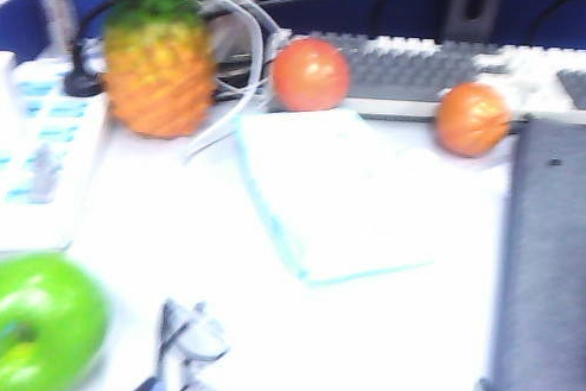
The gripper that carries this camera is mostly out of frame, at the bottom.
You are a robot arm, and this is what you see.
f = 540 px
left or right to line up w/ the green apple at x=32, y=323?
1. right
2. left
2
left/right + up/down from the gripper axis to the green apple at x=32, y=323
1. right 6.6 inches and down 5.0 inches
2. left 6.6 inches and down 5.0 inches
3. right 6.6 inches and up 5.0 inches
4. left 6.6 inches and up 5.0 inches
2
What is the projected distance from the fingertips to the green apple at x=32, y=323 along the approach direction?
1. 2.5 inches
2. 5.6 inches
2
